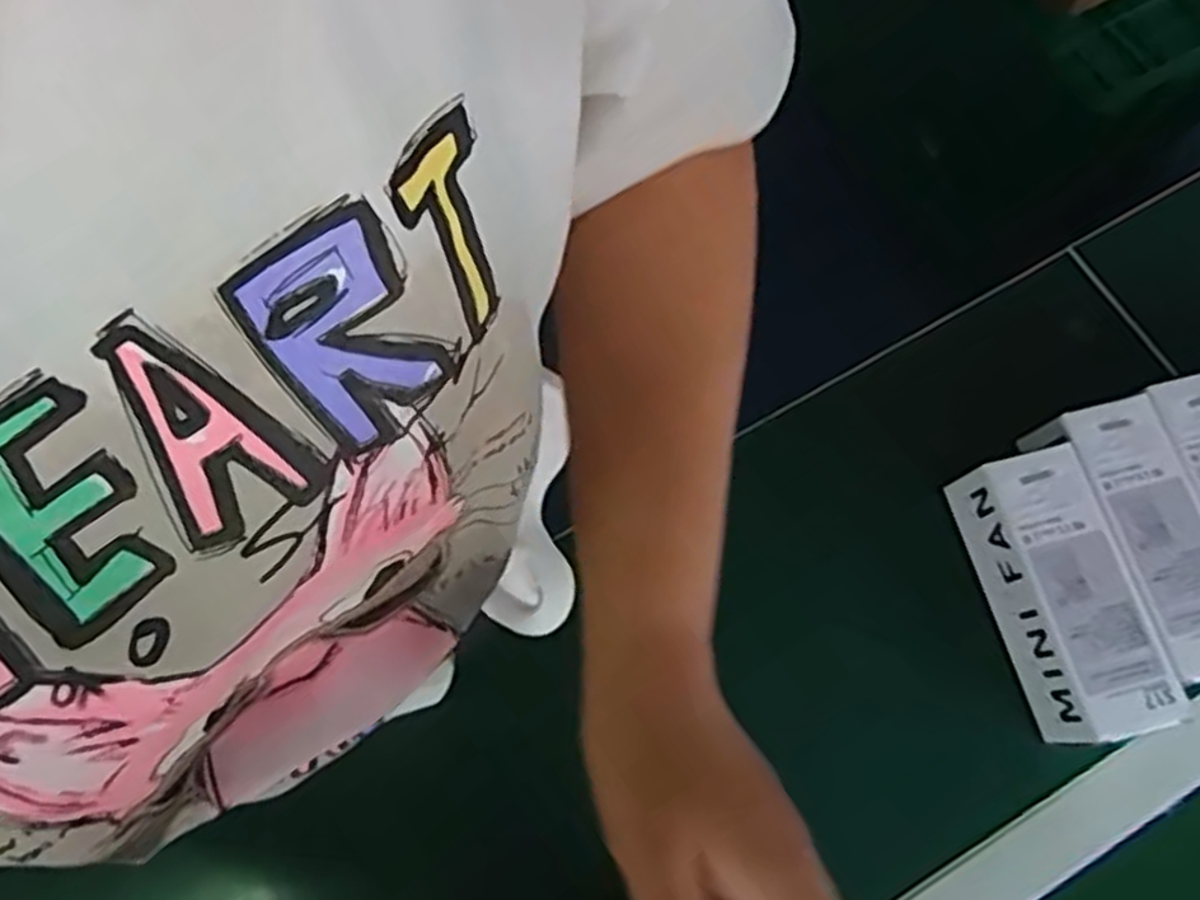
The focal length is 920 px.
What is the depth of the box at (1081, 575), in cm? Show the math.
Endpoints: (1008, 457), (1124, 740)
Physical size ≈ 19.2 cm
Size in the image = √((1124 − 1008)² + (740 − 457)²) = 306 px
Depth = focal length × physical size / size in the image = 920 × 19.2 / 306 = 57.7 cm
